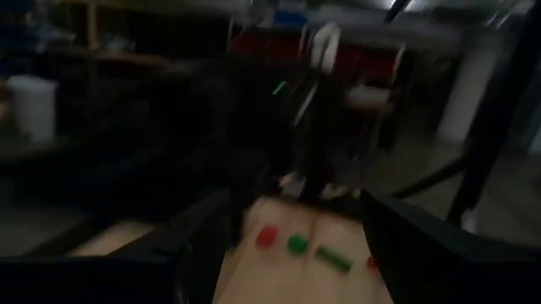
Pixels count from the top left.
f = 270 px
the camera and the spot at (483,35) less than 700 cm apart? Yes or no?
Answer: yes
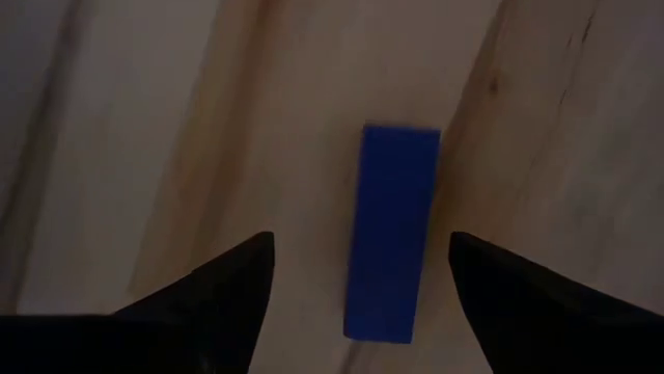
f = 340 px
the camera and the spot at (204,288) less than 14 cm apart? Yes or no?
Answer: yes
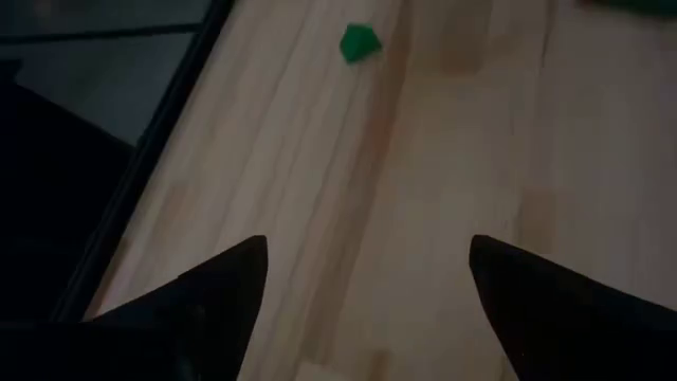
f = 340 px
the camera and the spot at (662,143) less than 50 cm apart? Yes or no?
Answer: yes
